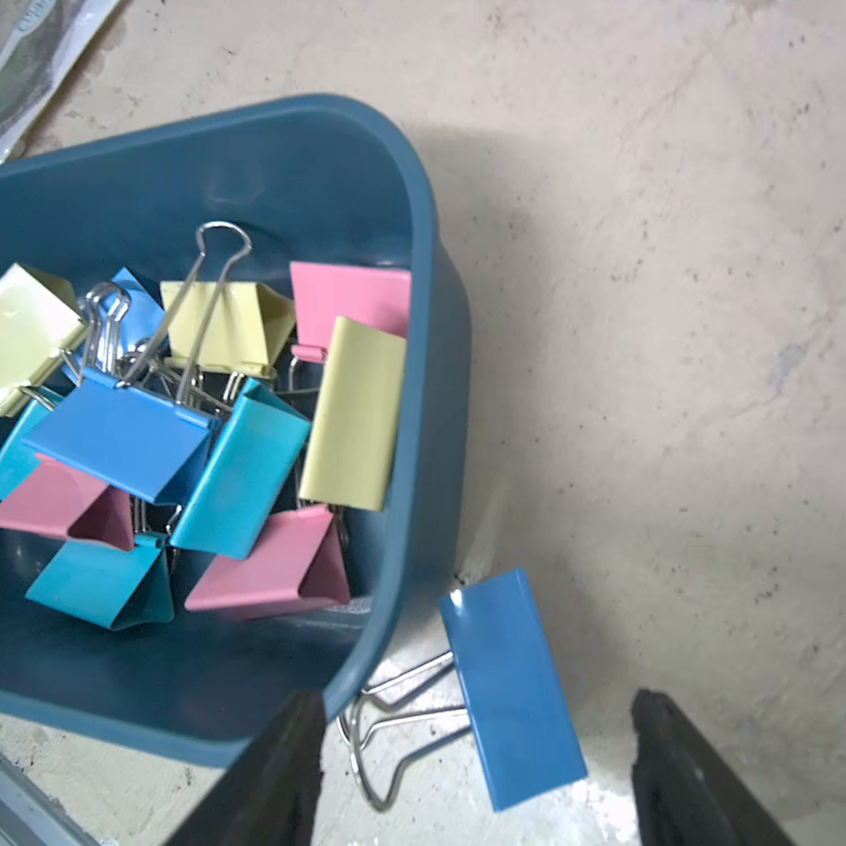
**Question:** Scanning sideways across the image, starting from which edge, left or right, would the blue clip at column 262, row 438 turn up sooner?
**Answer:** Left.

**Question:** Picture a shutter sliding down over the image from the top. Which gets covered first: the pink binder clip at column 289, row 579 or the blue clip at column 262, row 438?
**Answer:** The blue clip.

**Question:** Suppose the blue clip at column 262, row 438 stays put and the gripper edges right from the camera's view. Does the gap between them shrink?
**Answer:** No.

